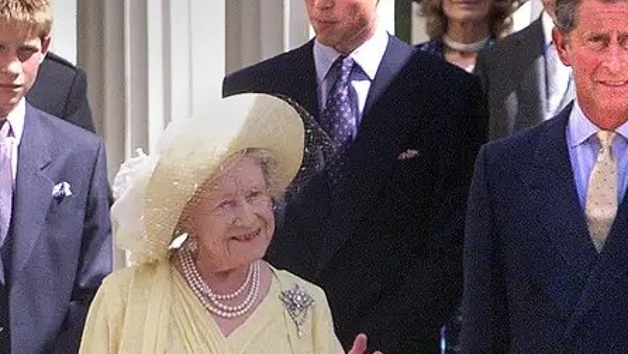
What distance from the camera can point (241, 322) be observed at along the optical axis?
971 cm

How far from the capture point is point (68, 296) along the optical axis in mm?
11365

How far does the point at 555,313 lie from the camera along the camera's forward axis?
362 inches

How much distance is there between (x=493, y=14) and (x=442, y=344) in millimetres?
1947

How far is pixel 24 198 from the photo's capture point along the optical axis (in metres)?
11.3

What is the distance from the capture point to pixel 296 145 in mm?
9859

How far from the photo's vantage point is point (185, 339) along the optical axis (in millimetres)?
9645

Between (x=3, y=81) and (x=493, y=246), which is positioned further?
(x=3, y=81)

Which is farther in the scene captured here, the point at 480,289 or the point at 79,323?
the point at 79,323

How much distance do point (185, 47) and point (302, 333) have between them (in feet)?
17.7

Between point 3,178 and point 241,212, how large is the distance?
186 centimetres

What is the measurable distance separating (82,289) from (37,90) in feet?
4.29

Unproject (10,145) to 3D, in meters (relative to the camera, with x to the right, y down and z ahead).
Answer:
(-0.81, -0.08, 11.46)

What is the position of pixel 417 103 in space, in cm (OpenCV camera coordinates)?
(27, -19, 1137)

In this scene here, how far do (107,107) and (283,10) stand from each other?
6.20 ft

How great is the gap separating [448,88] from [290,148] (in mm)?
1682

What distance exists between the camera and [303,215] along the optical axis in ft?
37.2

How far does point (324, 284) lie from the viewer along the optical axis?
36.8 ft

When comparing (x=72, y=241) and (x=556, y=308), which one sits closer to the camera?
(x=556, y=308)

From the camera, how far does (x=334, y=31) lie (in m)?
11.4

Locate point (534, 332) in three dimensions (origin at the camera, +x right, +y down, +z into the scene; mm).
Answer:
(472, 332, 9227)
